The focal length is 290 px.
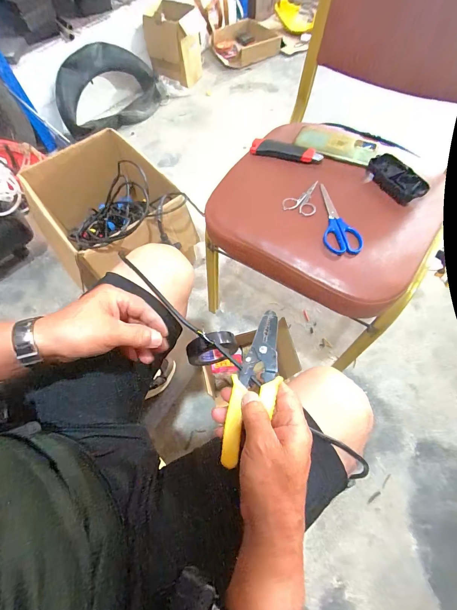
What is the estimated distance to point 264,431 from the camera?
10.55 inches

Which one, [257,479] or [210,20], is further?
[210,20]

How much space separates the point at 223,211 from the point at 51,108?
1315mm

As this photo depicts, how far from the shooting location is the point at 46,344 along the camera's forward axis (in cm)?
28.4

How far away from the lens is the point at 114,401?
407mm

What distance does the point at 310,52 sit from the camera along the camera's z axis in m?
0.586

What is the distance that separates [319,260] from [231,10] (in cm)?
213.7

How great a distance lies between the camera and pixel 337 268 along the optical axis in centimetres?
45.8

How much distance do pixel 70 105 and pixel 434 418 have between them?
1.844m

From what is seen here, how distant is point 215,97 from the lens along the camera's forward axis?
1.527 meters

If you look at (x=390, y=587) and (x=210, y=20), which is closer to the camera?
(x=390, y=587)

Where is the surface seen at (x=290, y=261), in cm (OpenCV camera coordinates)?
(10.1, -7.1, 47.0)

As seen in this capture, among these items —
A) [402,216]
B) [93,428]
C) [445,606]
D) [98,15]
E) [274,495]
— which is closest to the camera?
[274,495]

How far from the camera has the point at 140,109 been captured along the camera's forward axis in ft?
4.395

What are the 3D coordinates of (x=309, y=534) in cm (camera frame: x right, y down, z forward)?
(18.1, 51.1, 64.0)

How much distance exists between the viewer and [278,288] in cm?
92.5

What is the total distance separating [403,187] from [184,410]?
0.718 m

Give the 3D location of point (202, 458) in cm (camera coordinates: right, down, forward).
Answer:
(-3.5, 20.8, 39.1)

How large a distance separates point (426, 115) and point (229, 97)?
967 mm

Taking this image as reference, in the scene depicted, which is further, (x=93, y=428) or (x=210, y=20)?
(x=210, y=20)

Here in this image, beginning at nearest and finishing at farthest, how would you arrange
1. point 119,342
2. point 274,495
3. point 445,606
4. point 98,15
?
point 274,495 < point 119,342 < point 445,606 < point 98,15

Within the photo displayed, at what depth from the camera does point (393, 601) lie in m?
0.603

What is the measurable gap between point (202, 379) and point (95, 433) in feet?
1.515
